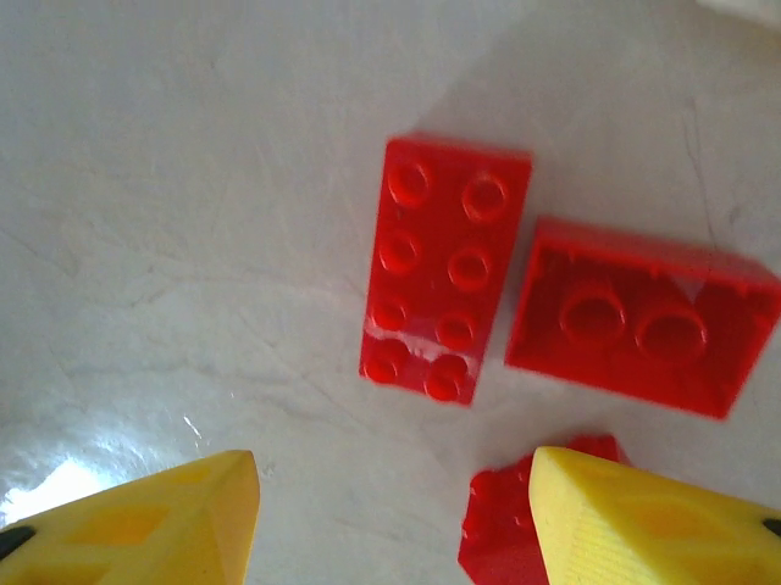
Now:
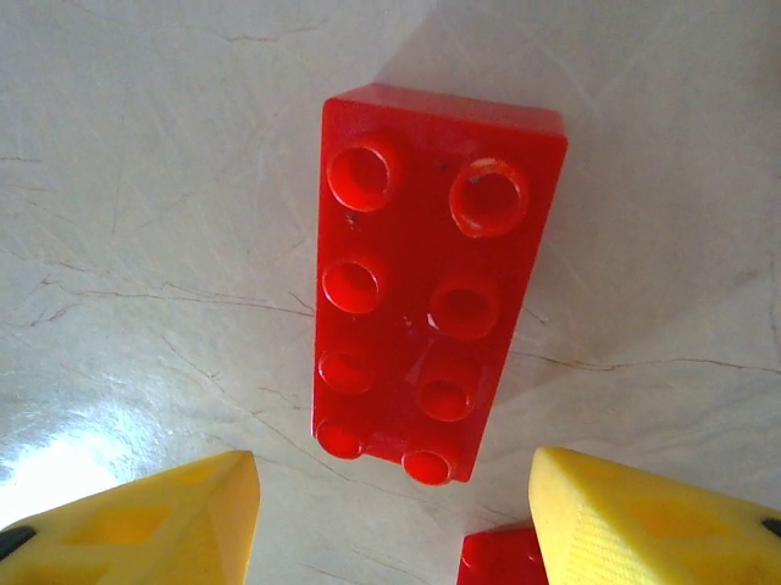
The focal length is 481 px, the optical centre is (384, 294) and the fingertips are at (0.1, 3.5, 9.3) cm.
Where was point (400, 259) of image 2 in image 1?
[430, 237]
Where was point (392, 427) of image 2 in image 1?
[419, 357]
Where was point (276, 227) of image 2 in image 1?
[337, 225]
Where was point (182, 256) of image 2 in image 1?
[263, 248]
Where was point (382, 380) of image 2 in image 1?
[414, 321]
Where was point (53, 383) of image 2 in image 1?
[138, 355]
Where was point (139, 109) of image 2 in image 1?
[247, 142]
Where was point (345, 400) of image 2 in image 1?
[387, 340]
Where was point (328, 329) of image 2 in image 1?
[379, 287]
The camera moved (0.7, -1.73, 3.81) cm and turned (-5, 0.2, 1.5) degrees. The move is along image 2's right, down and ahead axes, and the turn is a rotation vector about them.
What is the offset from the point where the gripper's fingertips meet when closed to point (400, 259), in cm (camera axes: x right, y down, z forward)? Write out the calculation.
Same point in image 1: (430, 237)
Lens distortion: small
Without the rotation = (430, 237) rotated by (5, -0.2, -1.5) degrees = (427, 193)
Parallax in y = 193 - 259 = -66 px
Pixels from centre = 193 - 294 = -101 px
Depth = (focal length · move down - pixels from centre · move ahead) / parallax = (481 · (-1.73) - (-101) · 3.81) / (-66) = (-832.13 - (-384.81)) / (-66) = -447.32 / (-66) = 6.8 cm
Right of the camera = (x - centre x) · depth / focal length = (400 - 384) · 6.8 / 481 = 0.2 cm
Down from the camera = (y - centre y) · depth / focal length = (259 - 294) · 6.8 / 481 = -0.5 cm
Offset = (right, down, depth) - fingertips = (0.2, -0.5, 6.8) - (0.1, 3.5, 9.3) = (0.1, -4.0, -2.5) cm
Between the fingers? no
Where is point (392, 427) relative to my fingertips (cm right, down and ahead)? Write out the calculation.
Same point in image 1: (419, 357)
Lens distortion: small
Without the rotation = (419, 357) rotated by (5, -0.2, -1.5) degrees = (418, 314)
Parallax in y = 314 - 427 = -113 px
Pixels from centre = 314 - 294 = 20 px
Depth = (focal length · move down - pixels from centre · move ahead) / parallax = (481 · (-1.73) - 20 · 3.81) / (-113) = (-832.13 - 76.2) / (-113) = -908.33 / (-113) = 8.0 cm
Right of the camera = (x - centre x) · depth / focal length = (392 - 384) · 8.0 / 481 = 0.1 cm
Down from the camera = (y - centre y) · depth / focal length = (427 - 294) · 8.0 / 481 = 2.2 cm
Offset = (right, down, depth) - fingertips = (0.1, 2.2, 8.0) - (0.1, 3.5, 9.3) = (0.0, -1.3, -1.3) cm
Between the fingers? maybe
